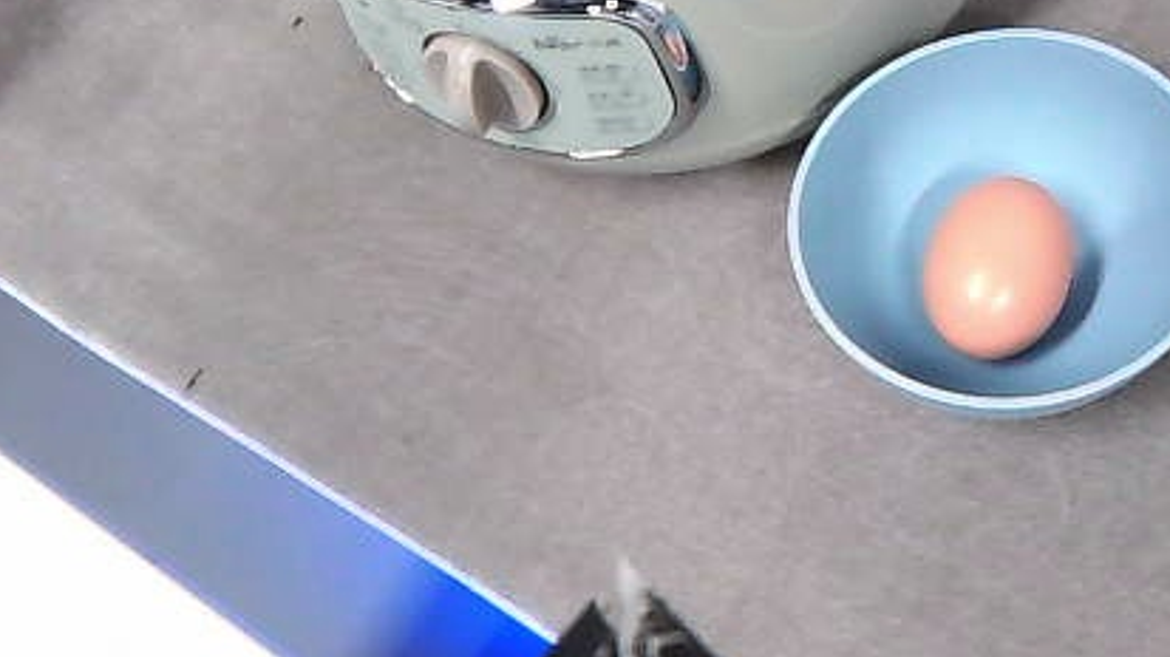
depth from camera for the egg
[A] 20.4 cm
[B] 37.4 cm
=> B
Planning a pinch grasp: is the egg narrower than the 10 cm finger gap?
[A] Yes
[B] No
=> A
In this picture, how far from the camera is the plate?
[A] 18.9 cm
[B] 26.9 cm
[C] 38.3 cm
=> C
